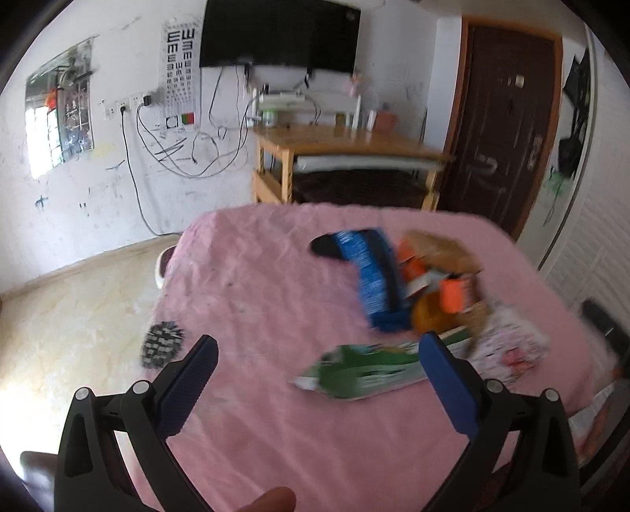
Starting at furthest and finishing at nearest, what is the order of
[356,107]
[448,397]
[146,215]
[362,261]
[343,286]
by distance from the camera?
[356,107], [146,215], [343,286], [362,261], [448,397]

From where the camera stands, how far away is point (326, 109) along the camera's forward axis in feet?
4.374

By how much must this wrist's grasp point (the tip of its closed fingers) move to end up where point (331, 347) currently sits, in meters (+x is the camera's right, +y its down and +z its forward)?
(0.012, 0.029, 0.056)

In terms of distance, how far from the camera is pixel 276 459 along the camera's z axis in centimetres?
11.5

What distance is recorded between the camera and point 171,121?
39.78 inches

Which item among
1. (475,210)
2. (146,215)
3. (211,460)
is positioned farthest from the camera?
(475,210)

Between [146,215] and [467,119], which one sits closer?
[146,215]

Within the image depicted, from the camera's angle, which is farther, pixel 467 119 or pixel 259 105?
pixel 467 119

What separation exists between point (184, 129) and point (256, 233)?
129.2 centimetres

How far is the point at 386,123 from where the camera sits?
144.1 cm

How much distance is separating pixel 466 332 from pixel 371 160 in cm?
103.6

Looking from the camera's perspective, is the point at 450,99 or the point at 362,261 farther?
the point at 450,99

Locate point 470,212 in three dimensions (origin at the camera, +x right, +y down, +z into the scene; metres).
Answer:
(1.291, -0.465, 1.680)

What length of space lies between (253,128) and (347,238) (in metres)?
1.225

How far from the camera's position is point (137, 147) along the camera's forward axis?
3.235 ft

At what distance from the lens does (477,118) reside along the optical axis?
51.59 inches

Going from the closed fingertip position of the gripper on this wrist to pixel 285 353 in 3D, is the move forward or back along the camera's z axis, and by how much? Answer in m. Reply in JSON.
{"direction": "forward", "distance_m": 0.047}

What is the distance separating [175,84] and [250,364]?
1493 mm

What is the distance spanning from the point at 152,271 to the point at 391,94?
82.99 inches

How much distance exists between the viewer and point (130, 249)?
4.338 ft

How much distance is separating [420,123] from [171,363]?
234.2cm

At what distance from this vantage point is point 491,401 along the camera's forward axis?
53 millimetres

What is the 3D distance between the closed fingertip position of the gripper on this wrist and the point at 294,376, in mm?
58

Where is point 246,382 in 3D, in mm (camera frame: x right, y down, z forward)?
(-50, 82, 155)

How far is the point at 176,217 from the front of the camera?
1383mm

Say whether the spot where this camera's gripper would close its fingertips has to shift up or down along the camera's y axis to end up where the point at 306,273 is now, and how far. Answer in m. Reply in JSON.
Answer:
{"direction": "up", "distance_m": 0.029}

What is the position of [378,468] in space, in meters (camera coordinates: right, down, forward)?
(0.040, 0.129, 0.111)
